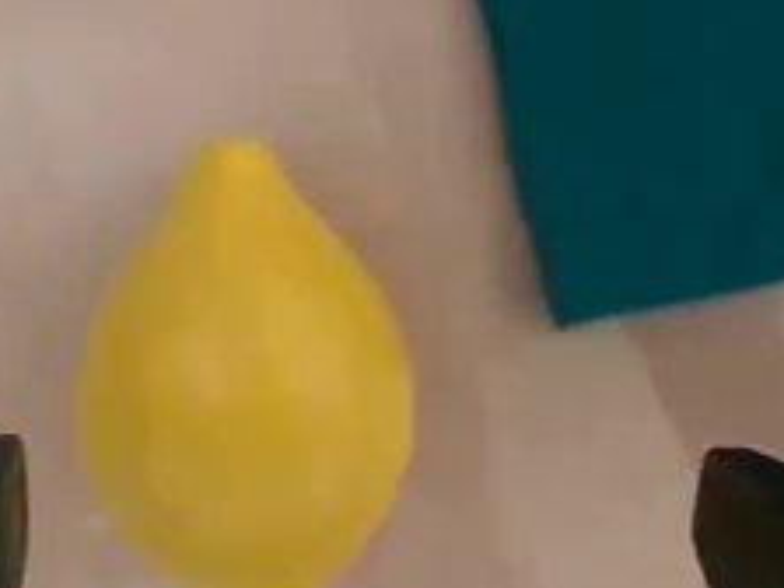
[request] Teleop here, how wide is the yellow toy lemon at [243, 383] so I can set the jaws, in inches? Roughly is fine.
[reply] 2 inches wide.
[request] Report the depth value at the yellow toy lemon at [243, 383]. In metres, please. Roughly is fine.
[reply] Close to 0.14 metres.
